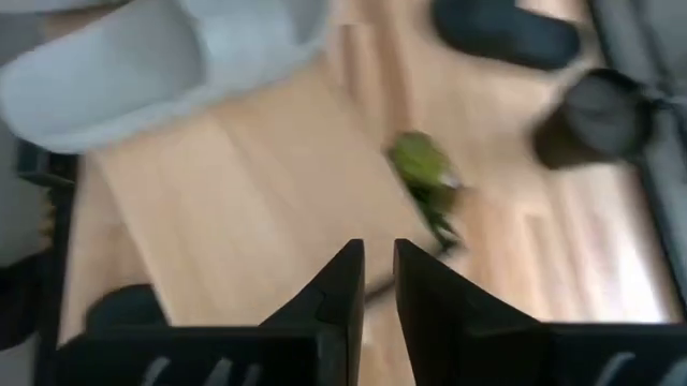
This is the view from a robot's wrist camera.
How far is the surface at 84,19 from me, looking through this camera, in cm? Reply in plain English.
The range from the camera to the surface at 84,19 is 28.3 centimetres.
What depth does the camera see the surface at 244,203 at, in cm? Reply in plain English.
The surface at 244,203 appears at a camera distance of 29.0 centimetres.
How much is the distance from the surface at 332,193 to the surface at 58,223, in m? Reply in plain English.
In the real scene, the surface at 332,193 and the surface at 58,223 are separated by 0.329 metres, point to point.
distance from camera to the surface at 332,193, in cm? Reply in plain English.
The distance from the camera to the surface at 332,193 is 30.5 centimetres.
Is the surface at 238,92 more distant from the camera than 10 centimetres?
Yes
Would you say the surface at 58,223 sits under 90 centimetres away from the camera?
Yes
